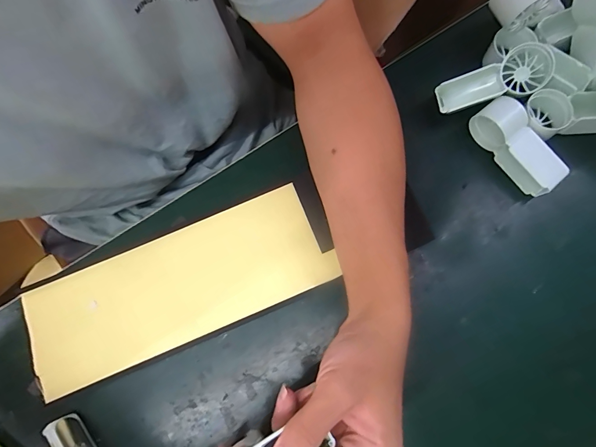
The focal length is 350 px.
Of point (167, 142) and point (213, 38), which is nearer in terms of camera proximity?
point (213, 38)

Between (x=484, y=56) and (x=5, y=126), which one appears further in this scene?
(x=484, y=56)

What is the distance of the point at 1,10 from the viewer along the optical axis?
7.88 inches

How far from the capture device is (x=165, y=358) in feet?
1.080

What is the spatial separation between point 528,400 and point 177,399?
0.998 feet

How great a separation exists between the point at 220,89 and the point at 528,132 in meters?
0.285

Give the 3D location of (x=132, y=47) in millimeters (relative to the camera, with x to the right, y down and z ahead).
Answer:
(-115, -125, 259)

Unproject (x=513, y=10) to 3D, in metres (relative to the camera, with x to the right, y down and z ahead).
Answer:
(0.186, -0.184, 0.280)

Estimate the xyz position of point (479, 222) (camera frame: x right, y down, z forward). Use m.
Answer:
(0.172, -0.001, 0.309)

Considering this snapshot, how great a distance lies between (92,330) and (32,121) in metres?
0.210

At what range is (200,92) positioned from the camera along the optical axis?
32.9 centimetres

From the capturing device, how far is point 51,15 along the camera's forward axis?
0.707 ft

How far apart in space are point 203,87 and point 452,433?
0.376 metres

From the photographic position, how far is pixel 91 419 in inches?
12.75

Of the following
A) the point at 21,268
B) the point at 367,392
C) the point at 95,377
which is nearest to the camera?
the point at 367,392

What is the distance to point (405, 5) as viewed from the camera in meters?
0.309

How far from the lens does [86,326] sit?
0.367 m

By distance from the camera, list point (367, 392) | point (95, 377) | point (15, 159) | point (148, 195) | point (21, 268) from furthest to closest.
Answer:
point (21, 268) → point (148, 195) → point (95, 377) → point (15, 159) → point (367, 392)

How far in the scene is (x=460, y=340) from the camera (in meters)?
0.296

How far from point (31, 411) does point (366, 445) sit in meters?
0.301

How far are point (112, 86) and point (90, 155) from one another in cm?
6.5

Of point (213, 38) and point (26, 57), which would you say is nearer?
point (26, 57)

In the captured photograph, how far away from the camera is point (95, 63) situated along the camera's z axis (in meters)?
0.254
